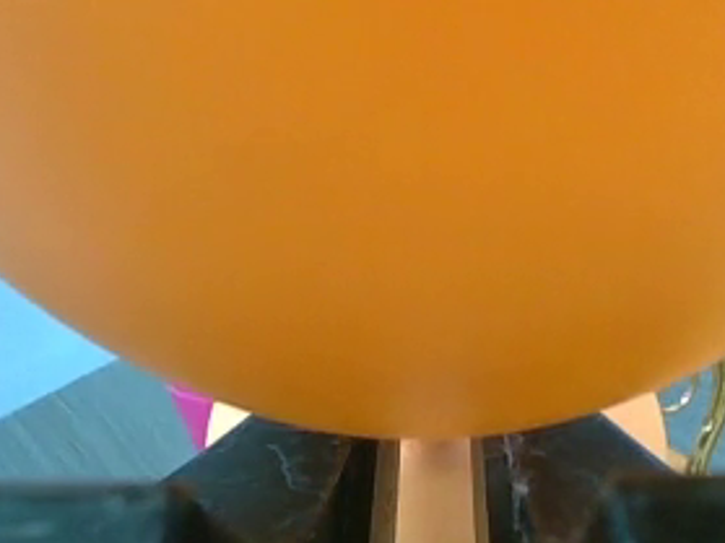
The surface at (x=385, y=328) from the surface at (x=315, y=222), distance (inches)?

0.5 in

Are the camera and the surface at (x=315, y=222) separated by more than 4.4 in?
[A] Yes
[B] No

[B]

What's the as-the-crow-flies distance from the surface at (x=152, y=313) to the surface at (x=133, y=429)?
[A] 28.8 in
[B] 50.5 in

[A]

